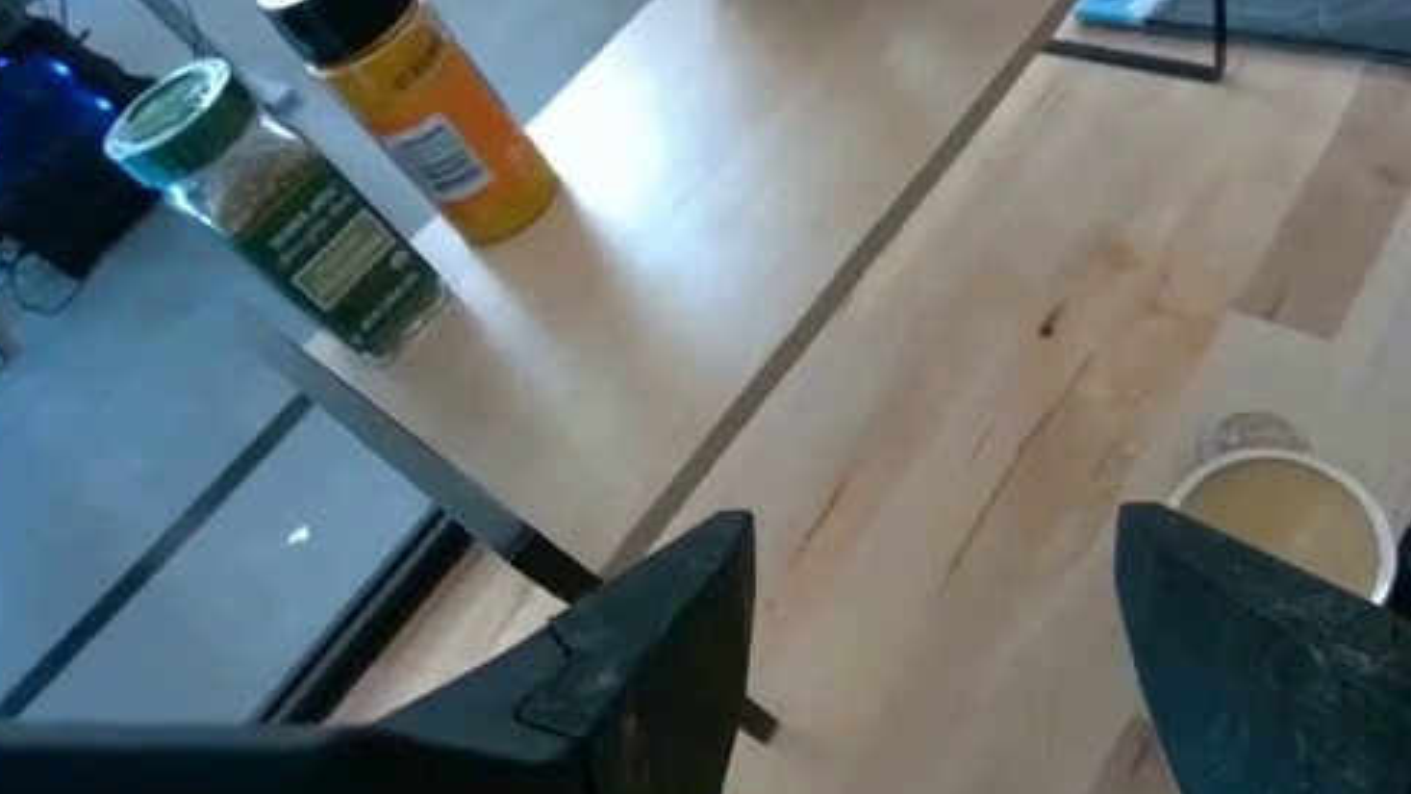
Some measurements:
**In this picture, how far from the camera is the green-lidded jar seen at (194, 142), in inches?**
Approximately 11.1 in.

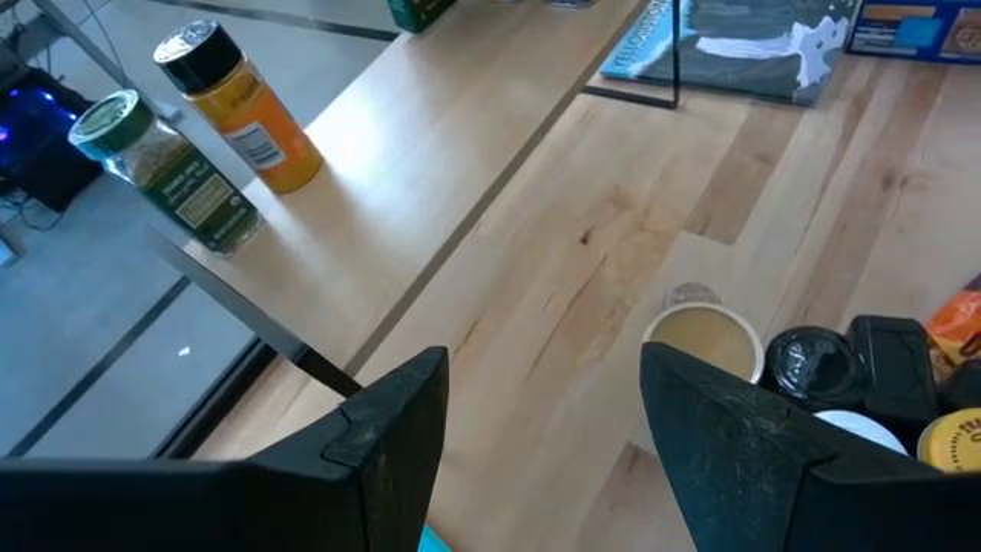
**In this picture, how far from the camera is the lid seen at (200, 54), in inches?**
Approximately 11.4 in.

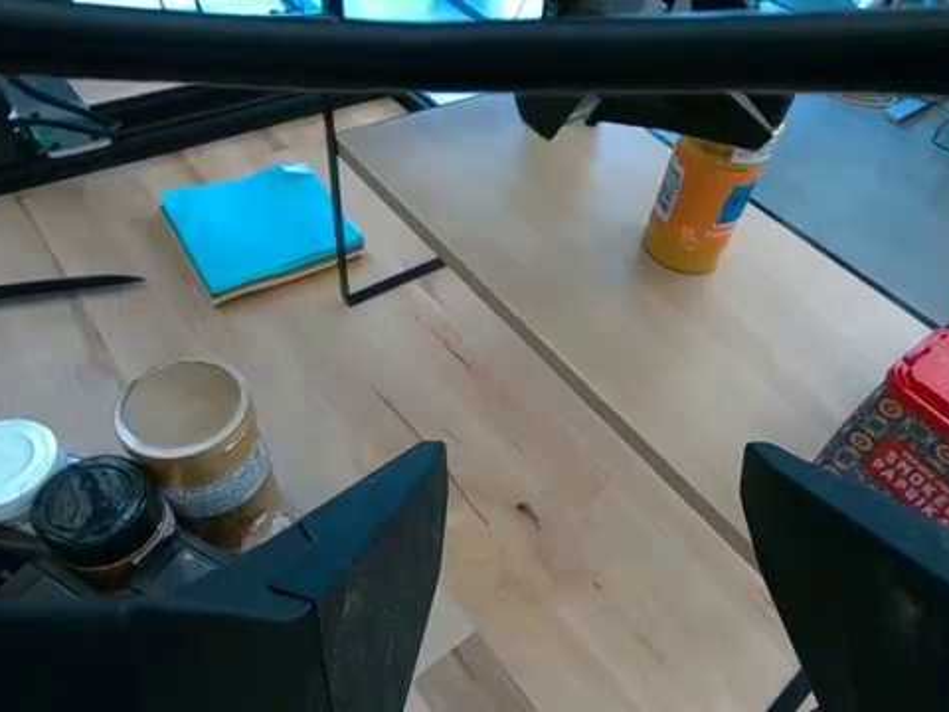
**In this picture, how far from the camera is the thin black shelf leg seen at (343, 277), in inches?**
Approximately 19.7 in.

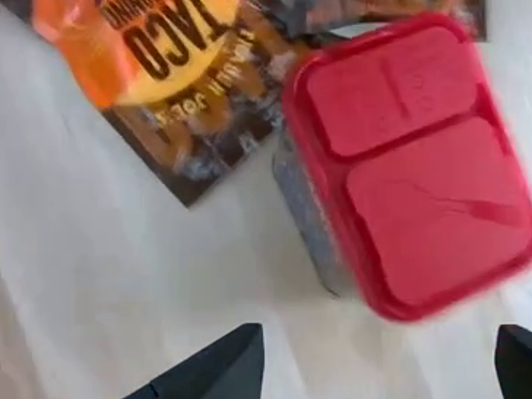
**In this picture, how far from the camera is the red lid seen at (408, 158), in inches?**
Approximately 4.3 in.

